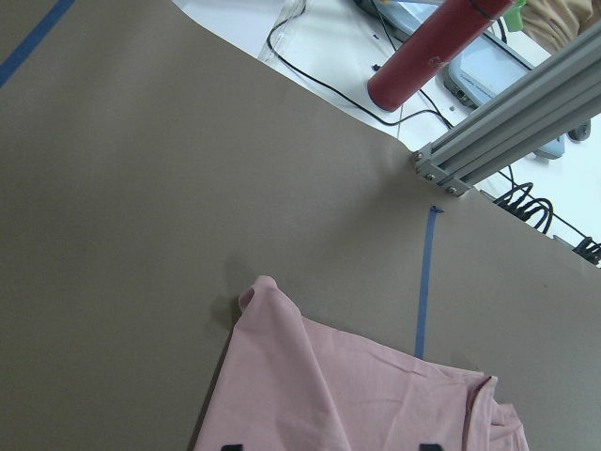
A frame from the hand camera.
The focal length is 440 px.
The real-world distance between the spot at pixel x=581, y=432 and the spot at pixel x=429, y=232 is approximately 27.1 cm.
As the crow flies, the spot at pixel x=337, y=254 to the spot at pixel x=105, y=127 is 22.0 cm.
The spot at pixel x=133, y=60 is farther from the camera than the spot at pixel x=139, y=303 by 7.3 cm.
